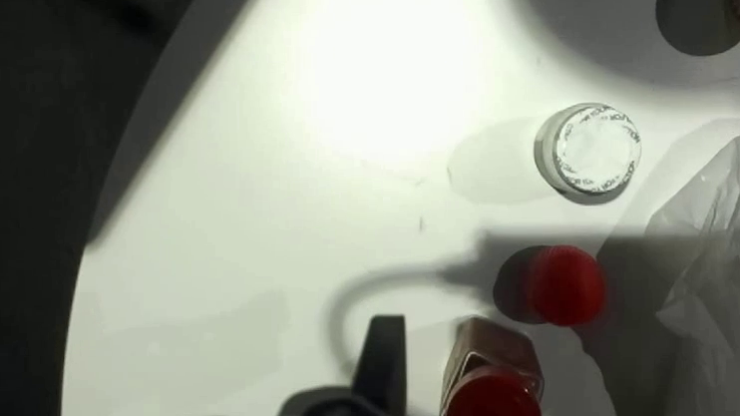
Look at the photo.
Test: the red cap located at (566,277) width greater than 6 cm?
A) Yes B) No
B) No
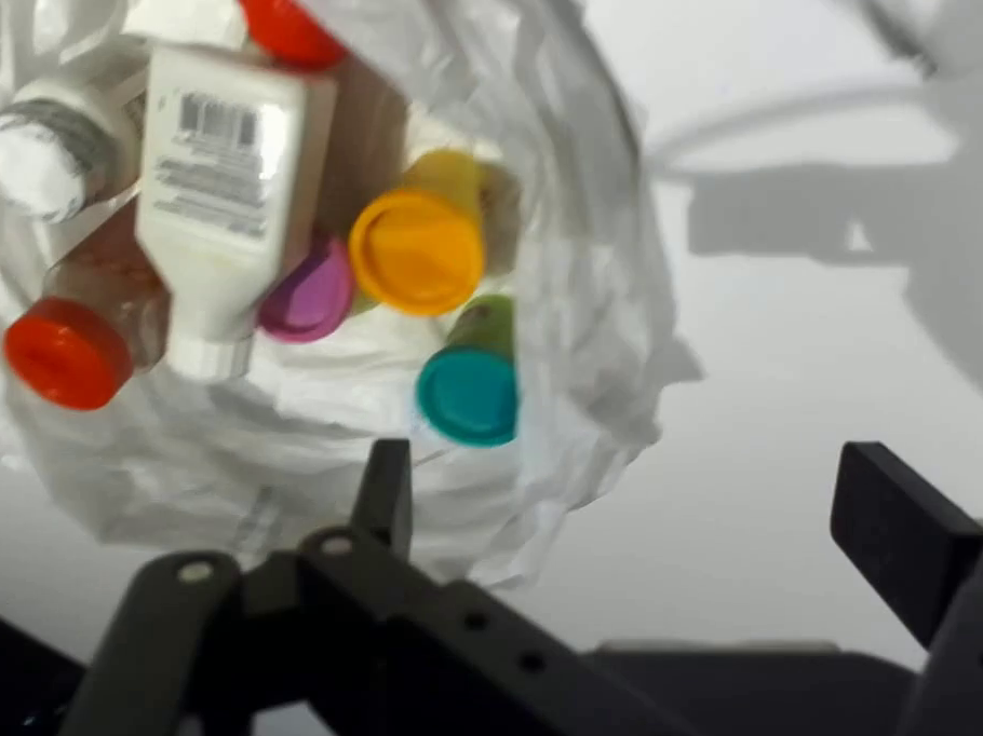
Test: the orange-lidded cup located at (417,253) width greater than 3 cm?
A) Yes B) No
A) Yes
